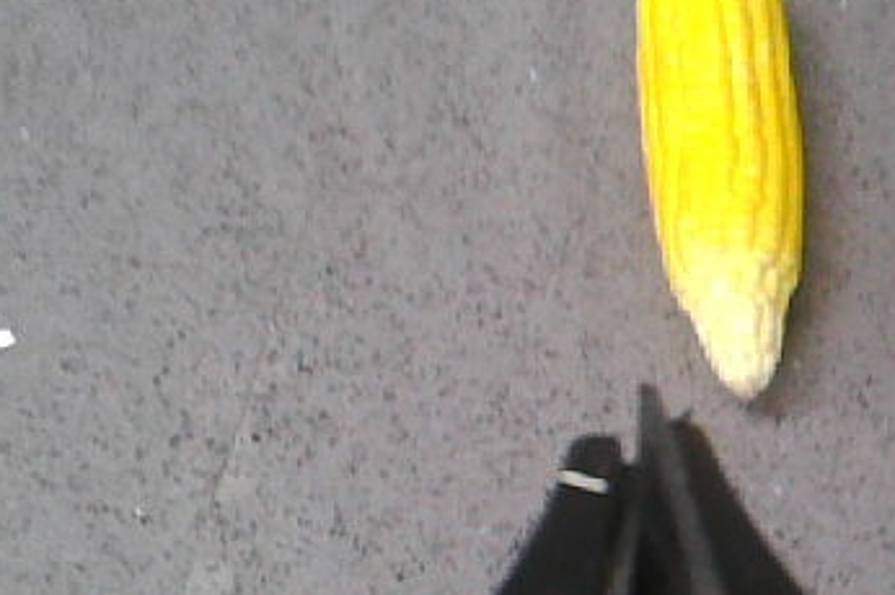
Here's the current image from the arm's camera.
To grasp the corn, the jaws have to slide right.
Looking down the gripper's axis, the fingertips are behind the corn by 266 mm.
